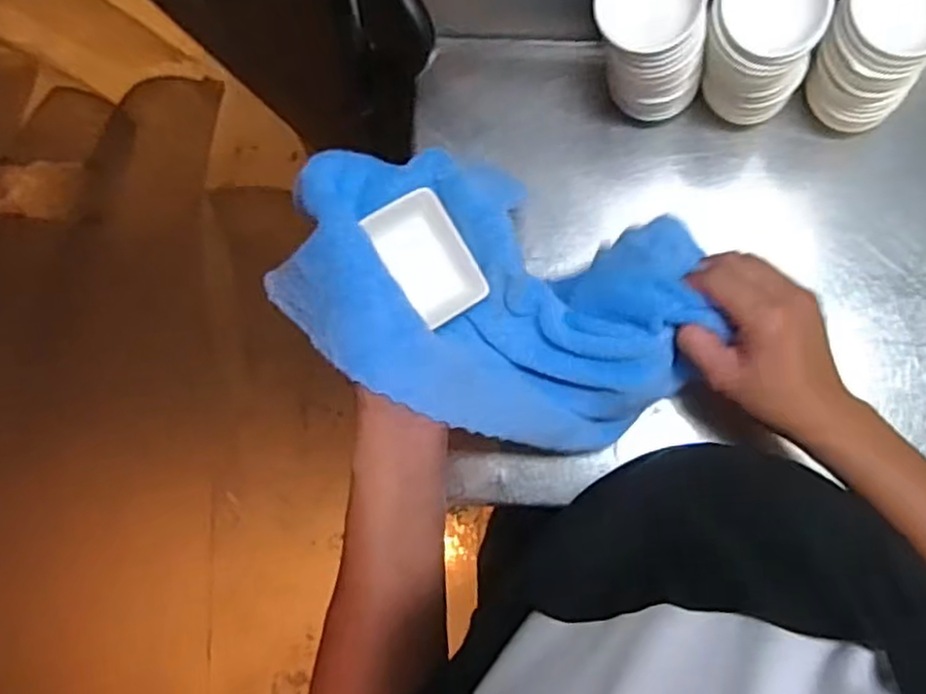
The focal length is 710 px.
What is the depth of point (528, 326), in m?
0.420
